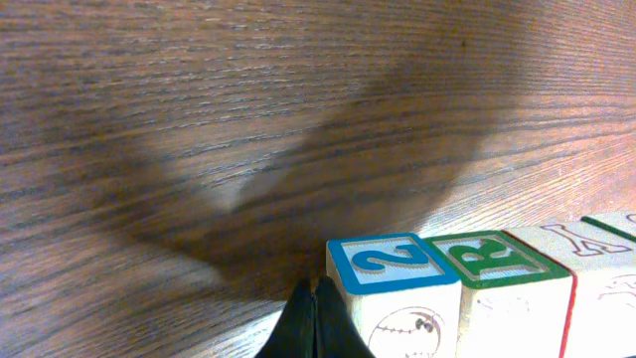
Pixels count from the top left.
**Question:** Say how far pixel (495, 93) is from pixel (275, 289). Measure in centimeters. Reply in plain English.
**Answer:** roughly 12.3 cm

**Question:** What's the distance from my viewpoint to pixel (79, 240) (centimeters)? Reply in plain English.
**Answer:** Approximately 6.5 cm.

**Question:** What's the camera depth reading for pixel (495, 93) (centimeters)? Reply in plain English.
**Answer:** Roughly 14.0 cm.

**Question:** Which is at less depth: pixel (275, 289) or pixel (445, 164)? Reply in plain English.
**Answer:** Pixel (275, 289), it seems.

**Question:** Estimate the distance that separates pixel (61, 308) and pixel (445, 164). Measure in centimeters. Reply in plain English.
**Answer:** Around 12.7 cm.

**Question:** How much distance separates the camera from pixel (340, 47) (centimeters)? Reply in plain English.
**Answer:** Estimated at 9.1 cm.

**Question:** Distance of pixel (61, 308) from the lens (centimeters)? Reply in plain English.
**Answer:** 6.6 cm or so.

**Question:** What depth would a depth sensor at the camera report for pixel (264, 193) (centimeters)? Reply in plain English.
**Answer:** 8.7 cm or so.

